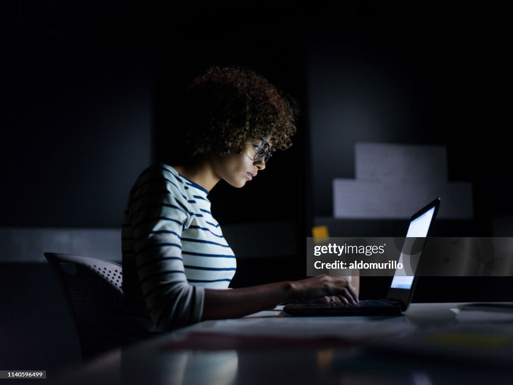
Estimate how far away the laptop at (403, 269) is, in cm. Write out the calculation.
Edge pixels: (283, 311), (440, 199)
Real size ≈ 43.9 cm
Size in the image = √((440 − 283)² + (311 − 199)²) = 193 px
Focal length ≈ 470 px
Depth = focal length × real size ÷ size in the image = 470 × 43.9 ÷ 193 = 106.9 cm
